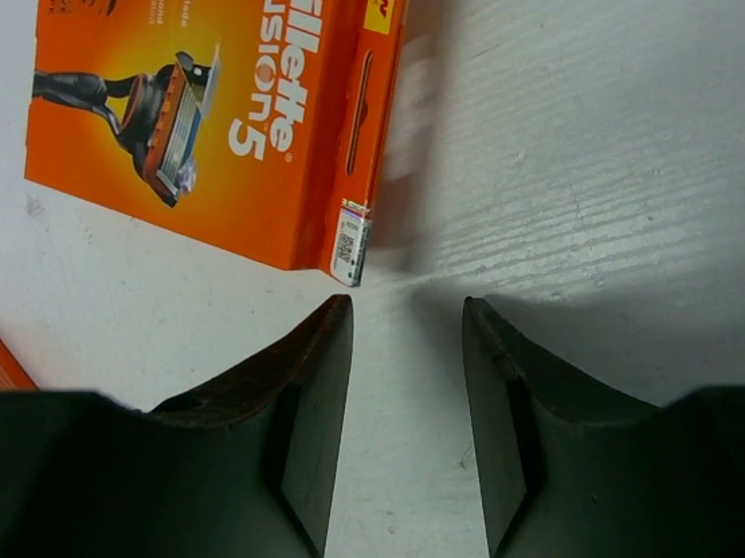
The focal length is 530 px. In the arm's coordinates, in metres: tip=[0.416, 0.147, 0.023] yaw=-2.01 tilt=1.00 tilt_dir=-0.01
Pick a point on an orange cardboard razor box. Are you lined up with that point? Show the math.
Orange cardboard razor box: pixel (215, 81)
Going straight down, the gripper lands at: (424, 295)
Offset right in the image ~ -0.065 m
Offset up in the image ~ 0.069 m
Image right, in the arm's axes = (cos(yaw), sin(yaw)) = (cos(-2.01), sin(-2.01)) = (-0.425, -0.905)
Image up, in the arm's axes = (-sin(yaw), cos(yaw)) = (0.905, -0.425)
Move = offset right * image right + offset up * image up = -0.065 * (-0.425, -0.905) + 0.069 * (0.905, -0.425) = (0.090, 0.030) m
New position = tip + move = (0.416, 0.147) + (0.090, 0.030) = (0.506, 0.177) m
Length of the move = sqrt(0.090**2 + 0.030**2) = 0.095 m
Lined up (within 0.02 m)? 0.095 >= 0.02, so no
